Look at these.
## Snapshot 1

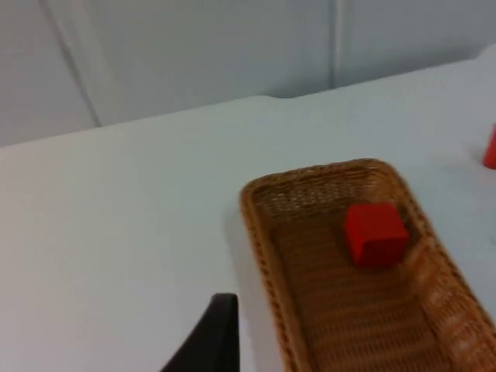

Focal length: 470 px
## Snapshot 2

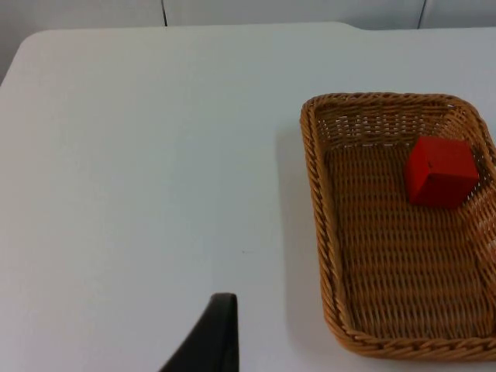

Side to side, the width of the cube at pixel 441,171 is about 72 millimetres.
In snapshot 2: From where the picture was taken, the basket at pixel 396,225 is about 479 millimetres away.
